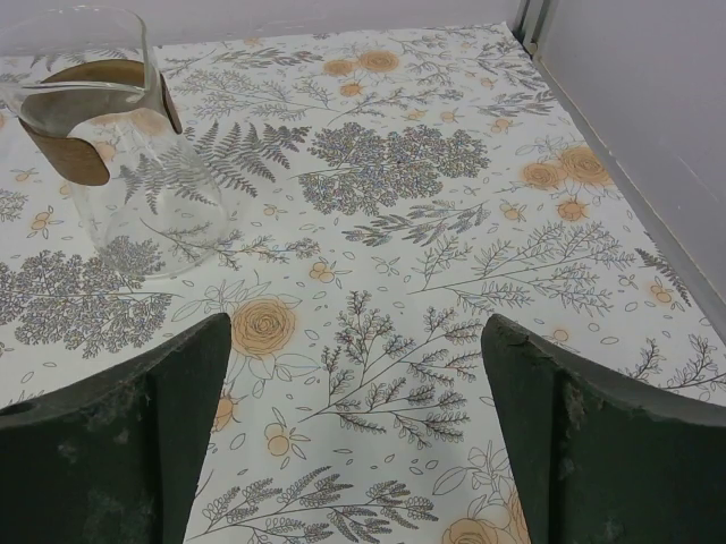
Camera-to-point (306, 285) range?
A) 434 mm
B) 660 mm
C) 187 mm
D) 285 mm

D

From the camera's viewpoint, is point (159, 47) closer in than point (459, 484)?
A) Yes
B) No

B

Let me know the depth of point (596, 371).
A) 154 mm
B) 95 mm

B

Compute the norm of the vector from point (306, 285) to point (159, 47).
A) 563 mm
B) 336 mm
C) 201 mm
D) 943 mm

B

